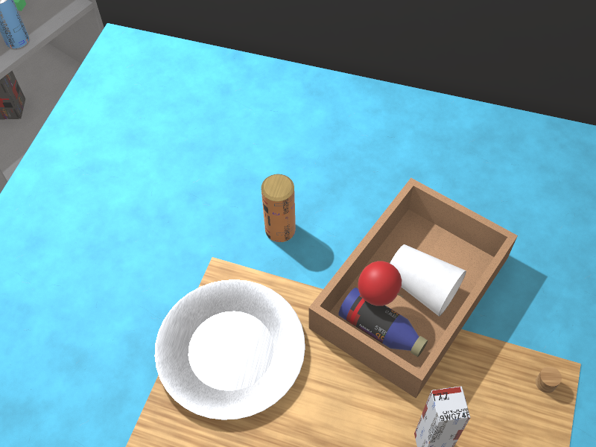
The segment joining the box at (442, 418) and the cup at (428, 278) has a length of twenty-eight centimetres.
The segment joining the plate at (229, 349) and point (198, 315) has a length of eight centimetres.
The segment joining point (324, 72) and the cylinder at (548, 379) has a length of seventy-four centimetres.
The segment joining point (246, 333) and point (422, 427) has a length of thirty-two centimetres.
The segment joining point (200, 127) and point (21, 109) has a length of seventy-five centimetres.
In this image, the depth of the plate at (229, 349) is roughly one hundred eighteen centimetres.
